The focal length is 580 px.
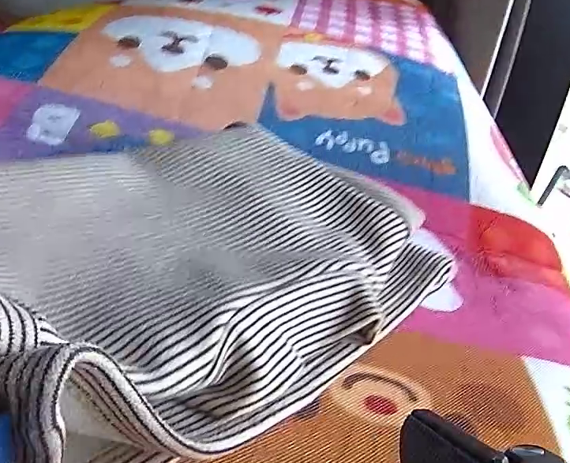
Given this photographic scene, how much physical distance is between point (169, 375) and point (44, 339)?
0.146 feet

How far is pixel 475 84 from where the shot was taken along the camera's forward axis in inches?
31.65

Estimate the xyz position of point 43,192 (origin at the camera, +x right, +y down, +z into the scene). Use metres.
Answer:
(-0.118, -0.021, 0.272)

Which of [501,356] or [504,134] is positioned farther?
[504,134]

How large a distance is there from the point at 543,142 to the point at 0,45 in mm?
1169

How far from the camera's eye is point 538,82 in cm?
122.0

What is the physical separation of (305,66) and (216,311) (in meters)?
0.40

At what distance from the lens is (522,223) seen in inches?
19.54

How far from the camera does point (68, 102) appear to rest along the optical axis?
47.2cm

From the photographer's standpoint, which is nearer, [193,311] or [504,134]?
[193,311]

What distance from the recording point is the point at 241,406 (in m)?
0.21

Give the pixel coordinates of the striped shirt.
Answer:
(169, 262)

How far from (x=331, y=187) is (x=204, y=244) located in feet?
0.38

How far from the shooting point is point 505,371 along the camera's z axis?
1.027ft

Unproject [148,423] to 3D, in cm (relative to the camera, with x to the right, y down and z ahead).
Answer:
(-4.2, 6.1, 17.7)

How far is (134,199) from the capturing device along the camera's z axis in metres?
0.30

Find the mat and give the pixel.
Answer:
(500,435)

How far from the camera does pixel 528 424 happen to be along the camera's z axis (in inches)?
10.65

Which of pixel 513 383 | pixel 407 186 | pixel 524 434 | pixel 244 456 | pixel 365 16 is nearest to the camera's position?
pixel 244 456
